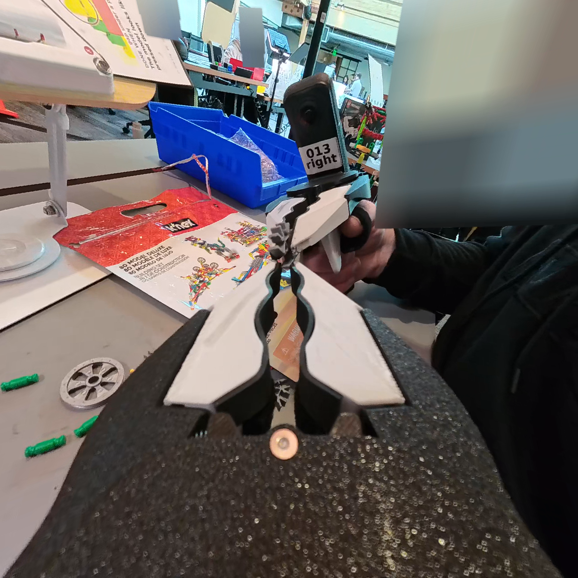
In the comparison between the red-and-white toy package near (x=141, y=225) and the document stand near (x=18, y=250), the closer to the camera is the document stand.
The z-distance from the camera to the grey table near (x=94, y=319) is 22.4 cm.
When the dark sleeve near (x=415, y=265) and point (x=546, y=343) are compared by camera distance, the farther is the dark sleeve near (x=415, y=265).
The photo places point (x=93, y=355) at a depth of 20.1 cm.
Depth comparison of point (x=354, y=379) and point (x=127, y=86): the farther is point (x=127, y=86).
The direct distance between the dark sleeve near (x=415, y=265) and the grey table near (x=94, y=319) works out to 35.5 cm.
